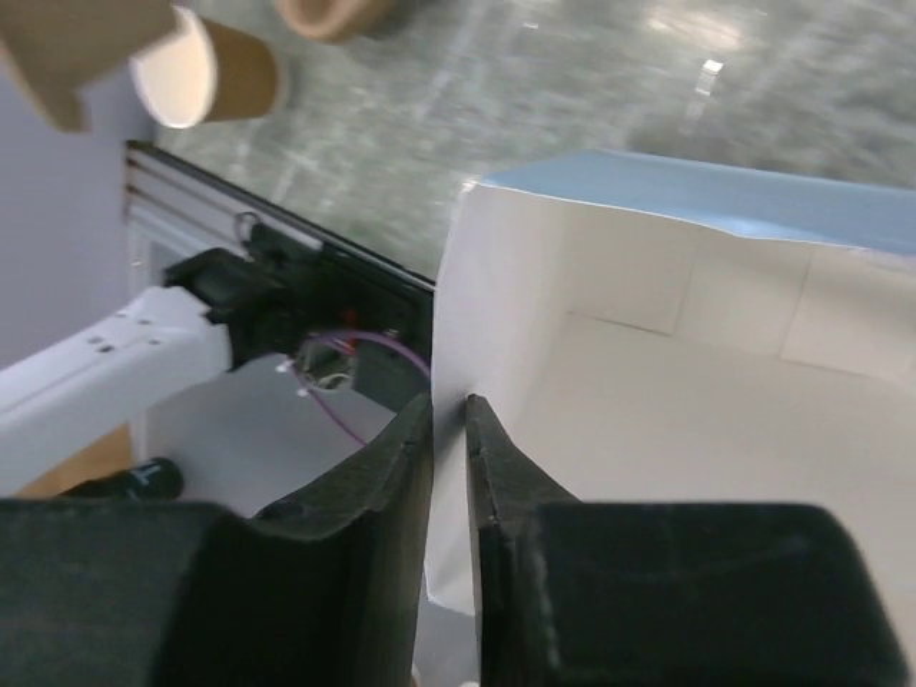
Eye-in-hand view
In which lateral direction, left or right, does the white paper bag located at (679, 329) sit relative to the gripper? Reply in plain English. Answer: Aligning the TCP with the white paper bag located at (679, 329) requires a shift to the right.
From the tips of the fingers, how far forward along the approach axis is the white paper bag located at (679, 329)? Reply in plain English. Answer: Along the gripper's pointing direction, the white paper bag located at (679, 329) lies ahead of the fingertips by 0.173 meters.
